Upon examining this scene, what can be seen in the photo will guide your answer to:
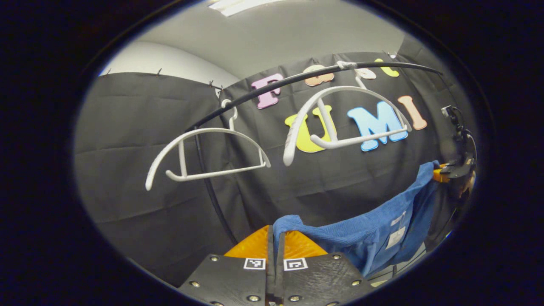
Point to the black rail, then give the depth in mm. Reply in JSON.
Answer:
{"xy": [297, 78], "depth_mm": 243}

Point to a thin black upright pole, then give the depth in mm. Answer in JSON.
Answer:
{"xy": [211, 191], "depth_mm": 373}

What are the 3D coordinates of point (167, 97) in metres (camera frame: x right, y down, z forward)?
(-0.796, -0.489, 0.711)

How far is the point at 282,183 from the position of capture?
788 millimetres

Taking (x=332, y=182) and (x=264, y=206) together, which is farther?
(x=264, y=206)

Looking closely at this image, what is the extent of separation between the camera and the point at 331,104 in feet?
2.46

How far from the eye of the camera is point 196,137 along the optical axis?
14.70 inches

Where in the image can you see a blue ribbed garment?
(374, 231)

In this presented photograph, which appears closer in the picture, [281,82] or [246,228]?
[281,82]

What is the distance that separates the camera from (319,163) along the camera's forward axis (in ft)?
2.35

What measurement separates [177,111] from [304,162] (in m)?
0.97

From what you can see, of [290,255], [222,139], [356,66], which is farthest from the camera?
[222,139]

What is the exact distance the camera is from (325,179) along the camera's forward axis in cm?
69.2

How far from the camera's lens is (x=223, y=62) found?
1889mm

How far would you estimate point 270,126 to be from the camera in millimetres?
913

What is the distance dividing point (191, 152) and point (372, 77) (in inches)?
53.64

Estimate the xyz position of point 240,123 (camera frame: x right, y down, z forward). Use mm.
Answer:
(-248, -280, 1029)

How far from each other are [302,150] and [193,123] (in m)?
0.82

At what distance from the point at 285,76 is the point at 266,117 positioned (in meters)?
0.41

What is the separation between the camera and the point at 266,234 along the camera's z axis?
111 millimetres
